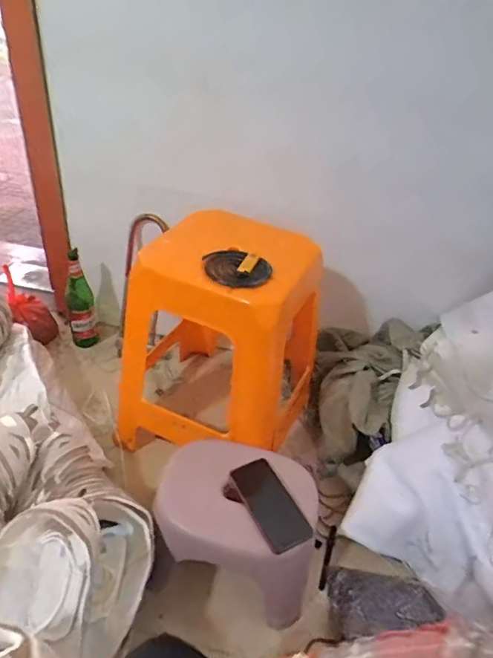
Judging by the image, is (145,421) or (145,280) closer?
(145,280)

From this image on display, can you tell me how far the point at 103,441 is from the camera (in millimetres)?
1139

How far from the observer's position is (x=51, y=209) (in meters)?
1.271

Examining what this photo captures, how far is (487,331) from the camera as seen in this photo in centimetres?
118.1

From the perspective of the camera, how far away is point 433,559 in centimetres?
90.1

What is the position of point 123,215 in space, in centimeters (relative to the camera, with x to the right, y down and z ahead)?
(-32.2, -29.8, 125.0)

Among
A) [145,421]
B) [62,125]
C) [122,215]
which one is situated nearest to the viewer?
[145,421]

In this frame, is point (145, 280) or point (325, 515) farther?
point (325, 515)

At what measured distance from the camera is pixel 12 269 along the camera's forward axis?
162.1 cm

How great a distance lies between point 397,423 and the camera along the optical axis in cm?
108.6

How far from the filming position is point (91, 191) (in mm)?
1211

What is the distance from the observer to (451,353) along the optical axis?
3.500ft

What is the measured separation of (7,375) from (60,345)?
0.950 feet

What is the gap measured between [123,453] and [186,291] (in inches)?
18.97

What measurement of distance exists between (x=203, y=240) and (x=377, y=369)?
553 mm

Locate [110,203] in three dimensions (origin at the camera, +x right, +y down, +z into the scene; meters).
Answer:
(-0.352, -0.323, 1.234)

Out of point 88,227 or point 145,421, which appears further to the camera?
point 88,227

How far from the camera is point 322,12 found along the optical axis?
0.956 m

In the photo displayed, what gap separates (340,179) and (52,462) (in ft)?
3.973

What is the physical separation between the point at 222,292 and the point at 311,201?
3.599 feet

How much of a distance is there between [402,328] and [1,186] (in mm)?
2075

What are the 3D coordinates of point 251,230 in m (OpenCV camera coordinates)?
(0.010, -0.195, 0.945)

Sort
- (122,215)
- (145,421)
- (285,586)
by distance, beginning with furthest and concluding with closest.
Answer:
(122,215)
(145,421)
(285,586)
